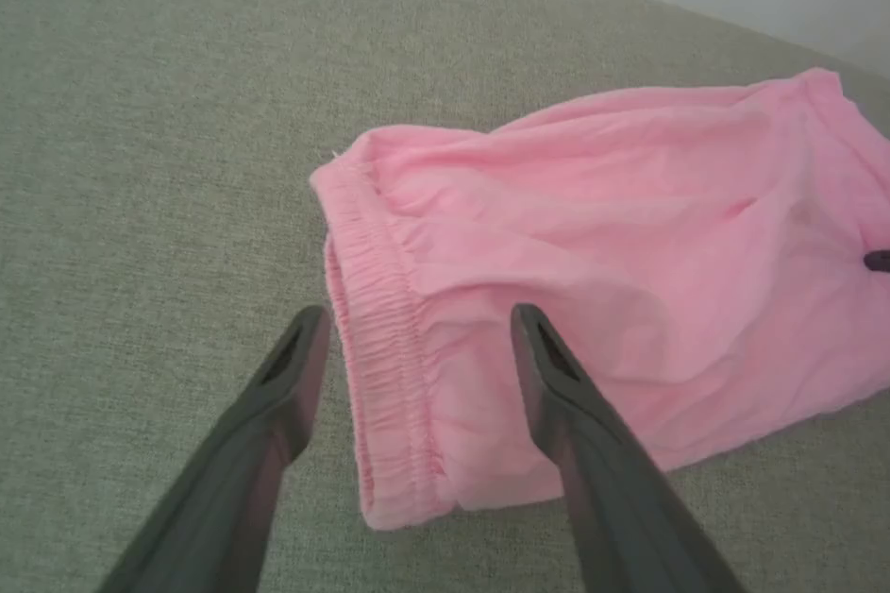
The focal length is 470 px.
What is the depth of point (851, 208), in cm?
22.4
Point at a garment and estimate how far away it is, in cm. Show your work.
Pixel: (675, 212)
Edges: (613, 92), (672, 468)
Apparent size = √((672 − 613)² + (468 − 92)²) = 381 px
Real size ≈ 16.8 cm
Depth = focal length × real size / apparent size = 470 × 16.8 / 381 = 20.7 cm
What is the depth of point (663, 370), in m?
0.163
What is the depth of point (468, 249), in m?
0.145
